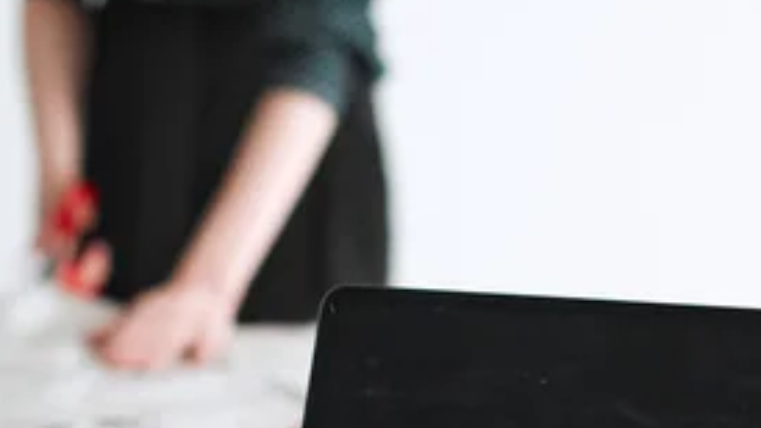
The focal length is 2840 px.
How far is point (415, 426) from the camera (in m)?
1.398
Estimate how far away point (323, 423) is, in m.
1.407
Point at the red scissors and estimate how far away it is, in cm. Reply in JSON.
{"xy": [73, 232], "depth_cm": 274.1}
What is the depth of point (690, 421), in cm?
137.3
